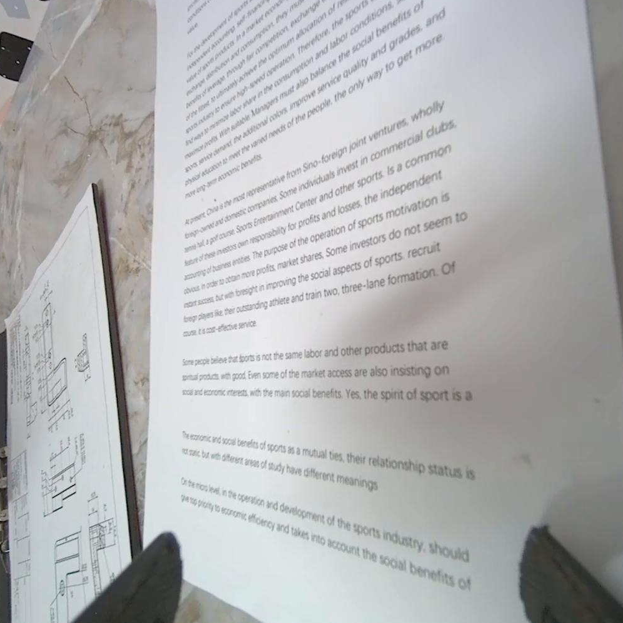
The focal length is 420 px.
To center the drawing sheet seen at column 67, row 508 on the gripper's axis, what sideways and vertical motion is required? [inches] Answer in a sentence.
Go 7.2 inches to the left and 5.5 inches down.
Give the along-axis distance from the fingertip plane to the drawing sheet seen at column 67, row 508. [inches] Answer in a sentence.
It's 5.1 inches.
